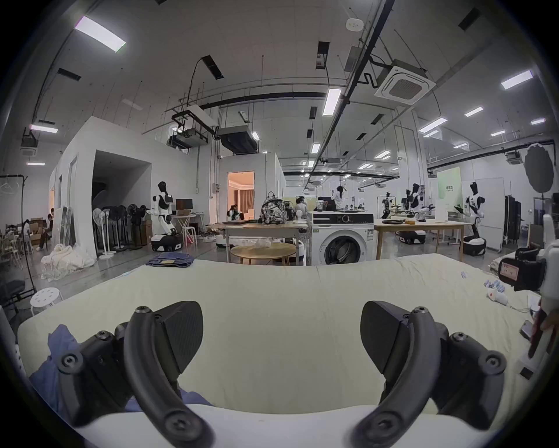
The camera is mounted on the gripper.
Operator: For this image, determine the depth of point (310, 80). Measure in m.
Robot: around 3.45 metres
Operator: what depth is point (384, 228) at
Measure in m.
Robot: around 1.39 metres
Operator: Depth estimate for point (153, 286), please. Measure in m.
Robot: around 0.54 metres
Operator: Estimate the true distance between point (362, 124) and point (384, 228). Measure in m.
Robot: around 8.16 metres
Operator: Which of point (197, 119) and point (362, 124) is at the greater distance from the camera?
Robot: point (362, 124)
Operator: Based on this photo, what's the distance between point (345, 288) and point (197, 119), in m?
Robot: around 5.40 metres
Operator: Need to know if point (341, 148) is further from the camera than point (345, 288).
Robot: yes
